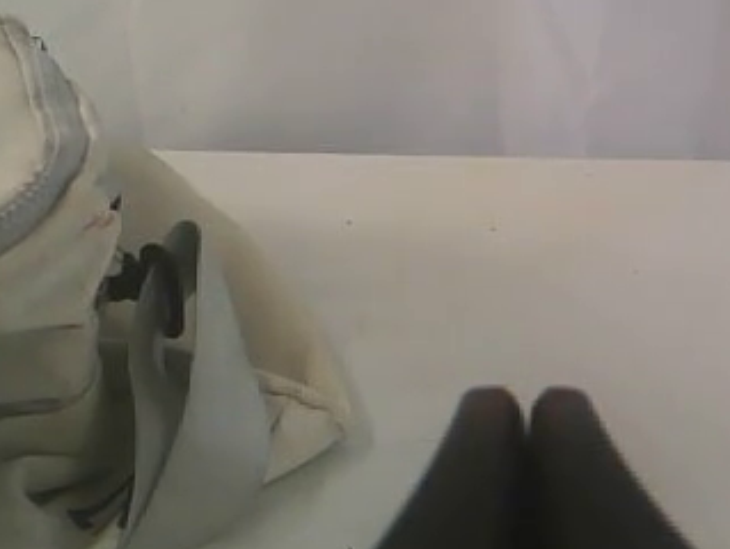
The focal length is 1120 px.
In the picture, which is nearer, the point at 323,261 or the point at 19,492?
the point at 19,492

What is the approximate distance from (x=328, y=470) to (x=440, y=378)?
0.08 m

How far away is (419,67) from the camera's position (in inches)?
30.66

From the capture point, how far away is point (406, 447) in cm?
47.5

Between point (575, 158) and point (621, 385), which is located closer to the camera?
point (621, 385)

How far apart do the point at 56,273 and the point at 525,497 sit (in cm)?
32.9

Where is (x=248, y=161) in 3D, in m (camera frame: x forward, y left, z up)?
(0.762, 0.077, 0.076)

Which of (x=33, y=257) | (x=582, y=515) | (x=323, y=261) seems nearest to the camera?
(x=582, y=515)

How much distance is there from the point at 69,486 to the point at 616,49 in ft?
1.64

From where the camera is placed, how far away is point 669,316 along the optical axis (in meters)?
0.57

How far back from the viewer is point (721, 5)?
75.0 cm

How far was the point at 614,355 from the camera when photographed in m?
0.54

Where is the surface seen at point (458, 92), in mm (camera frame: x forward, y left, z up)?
(787, -66, 128)

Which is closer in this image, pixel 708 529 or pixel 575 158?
pixel 708 529

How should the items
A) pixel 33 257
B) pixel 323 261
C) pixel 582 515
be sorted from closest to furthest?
pixel 582 515 < pixel 33 257 < pixel 323 261

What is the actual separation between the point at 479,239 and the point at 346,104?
19.0cm

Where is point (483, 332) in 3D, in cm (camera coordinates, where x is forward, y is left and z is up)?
(55.8, -5.9, -2.9)

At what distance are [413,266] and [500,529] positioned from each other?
53.6 cm

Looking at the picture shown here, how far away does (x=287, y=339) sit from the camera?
502mm

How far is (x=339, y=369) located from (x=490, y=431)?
1.396 ft

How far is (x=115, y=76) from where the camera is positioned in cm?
79.1

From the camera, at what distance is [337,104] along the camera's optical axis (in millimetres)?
795

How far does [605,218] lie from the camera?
68.1 centimetres
